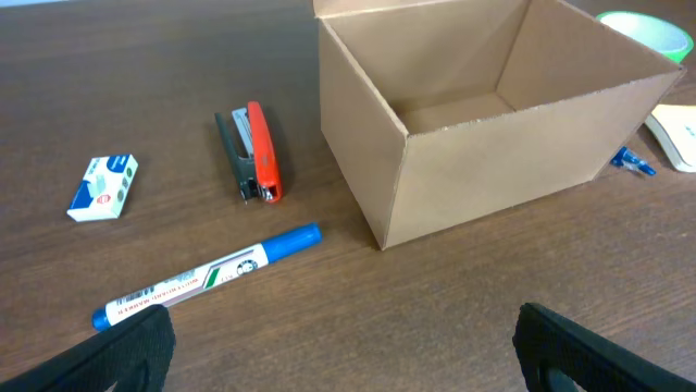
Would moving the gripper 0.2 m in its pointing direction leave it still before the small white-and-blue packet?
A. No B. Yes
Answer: A
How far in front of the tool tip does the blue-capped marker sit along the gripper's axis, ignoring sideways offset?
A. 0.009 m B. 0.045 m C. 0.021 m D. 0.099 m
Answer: D
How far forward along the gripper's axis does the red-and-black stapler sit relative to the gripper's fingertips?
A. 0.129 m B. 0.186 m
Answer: B
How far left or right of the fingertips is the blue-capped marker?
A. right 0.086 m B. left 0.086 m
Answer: B
